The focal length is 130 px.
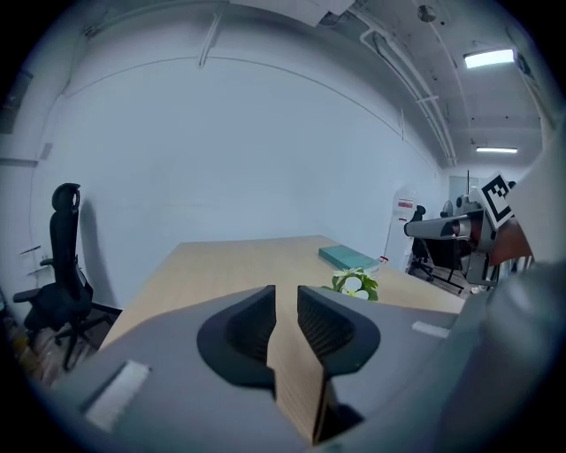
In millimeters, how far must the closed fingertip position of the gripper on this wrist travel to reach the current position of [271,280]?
346

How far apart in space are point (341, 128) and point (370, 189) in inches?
26.63

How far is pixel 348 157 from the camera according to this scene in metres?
1.044

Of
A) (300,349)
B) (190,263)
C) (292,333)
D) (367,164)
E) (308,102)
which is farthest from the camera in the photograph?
(367,164)

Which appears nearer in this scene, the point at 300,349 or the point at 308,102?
the point at 300,349

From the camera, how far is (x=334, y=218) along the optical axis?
110.9 cm

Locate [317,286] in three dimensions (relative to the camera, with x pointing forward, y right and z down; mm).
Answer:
(407, 112, 199)

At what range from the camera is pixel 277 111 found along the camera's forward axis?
29.88 inches

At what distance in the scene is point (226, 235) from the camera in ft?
2.695

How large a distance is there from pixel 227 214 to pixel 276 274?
52.6 centimetres

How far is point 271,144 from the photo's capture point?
0.801 m

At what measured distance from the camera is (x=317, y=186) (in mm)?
981

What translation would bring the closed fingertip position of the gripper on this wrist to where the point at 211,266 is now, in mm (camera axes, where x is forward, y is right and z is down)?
(365, -290, 108)

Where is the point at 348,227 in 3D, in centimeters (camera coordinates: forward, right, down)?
(120.0, 62.2, 2.2)

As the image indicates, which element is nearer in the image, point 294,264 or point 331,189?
point 294,264

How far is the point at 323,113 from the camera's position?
87.6 cm

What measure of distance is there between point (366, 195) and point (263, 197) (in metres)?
1.041

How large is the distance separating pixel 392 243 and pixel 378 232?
351 millimetres

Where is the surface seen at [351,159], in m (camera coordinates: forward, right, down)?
(1.057, 0.610, -0.594)

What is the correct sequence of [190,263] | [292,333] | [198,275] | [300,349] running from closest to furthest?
[300,349], [292,333], [198,275], [190,263]

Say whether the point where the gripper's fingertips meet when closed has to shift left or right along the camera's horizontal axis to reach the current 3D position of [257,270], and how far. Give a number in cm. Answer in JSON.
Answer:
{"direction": "left", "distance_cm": 10.6}

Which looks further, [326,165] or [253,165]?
[326,165]

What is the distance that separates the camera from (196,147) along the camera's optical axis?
64.7 cm

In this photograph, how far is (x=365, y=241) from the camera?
4.441 ft

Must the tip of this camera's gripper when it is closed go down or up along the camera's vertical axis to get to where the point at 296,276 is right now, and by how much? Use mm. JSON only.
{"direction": "down", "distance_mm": 130}

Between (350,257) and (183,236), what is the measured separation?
0.944 metres

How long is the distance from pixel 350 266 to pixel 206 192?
0.845 metres
